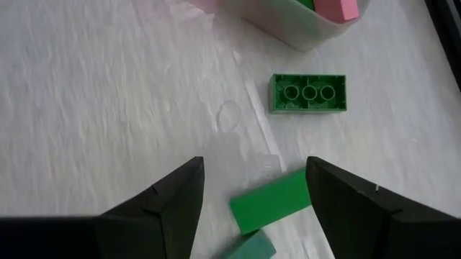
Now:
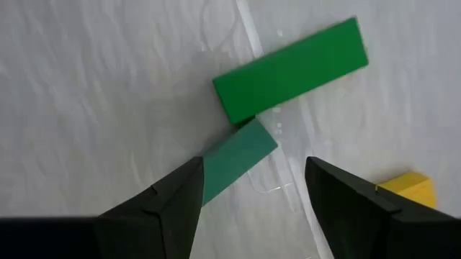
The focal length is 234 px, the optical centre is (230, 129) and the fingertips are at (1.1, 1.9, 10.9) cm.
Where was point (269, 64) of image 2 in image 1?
[265, 191]
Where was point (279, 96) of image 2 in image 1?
[275, 214]
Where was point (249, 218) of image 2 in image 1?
out of view
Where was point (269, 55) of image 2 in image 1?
[265, 185]
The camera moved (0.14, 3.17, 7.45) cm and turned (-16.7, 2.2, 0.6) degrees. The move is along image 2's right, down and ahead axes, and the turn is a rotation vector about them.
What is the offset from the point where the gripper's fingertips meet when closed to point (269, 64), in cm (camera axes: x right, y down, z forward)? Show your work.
Same point in image 1: (265, 191)
Lens distortion: small
Without the rotation = (265, 191) rotated by (16.7, -2.2, -0.6) degrees = (255, 121)
Shift in y = 121 - 64 = 57 px
Pixels from centre = 121 - 129 = -8 px
Depth = (focal length × move down - pixels from centre × move ahead) / shift = (234 × 3.17 - (-8) × 7.45) / 57 = (741.78 - (-59.6)) / 57 = 801.38 / 57 = 14.1 cm
Right of the camera = (x - centre x) × depth / focal length = (269 - 230) × 14.1 / 234 = 2.4 cm
Down from the camera = (y - centre y) × depth / focal length = (64 - 129) × 14.1 / 234 = -3.9 cm
From the fingertips = (right, down, depth) - fingertips = (2.4, -3.9, 14.1) - (1.1, 1.9, 10.9) = (1.3, -5.8, 3.2) cm
If I closed now, would that point be between the fingertips? no
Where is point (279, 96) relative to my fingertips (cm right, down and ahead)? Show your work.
Same point in image 1: (275, 214)
Lens distortion: small
Without the rotation = (275, 214) rotated by (16.7, -2.2, -0.6) degrees = (264, 142)
Shift in y = 142 - 96 = 46 px
Pixels from centre = 142 - 129 = 13 px
Depth = (focal length × move down - pixels from centre × move ahead) / shift = (234 × 3.17 - 13 × 7.45) / 46 = (741.78 - 96.85) / 46 = 644.93 / 46 = 14.0 cm
Right of the camera = (x - centre x) × depth / focal length = (279 - 230) × 14.0 / 234 = 2.9 cm
Down from the camera = (y - centre y) × depth / focal length = (96 - 129) × 14.0 / 234 = -2.0 cm
From the fingertips = (right, down, depth) - fingertips = (2.9, -2.0, 14.0) - (1.1, 1.9, 10.9) = (1.8, -3.9, 3.1) cm
If I closed now, would that point be between the fingertips? no
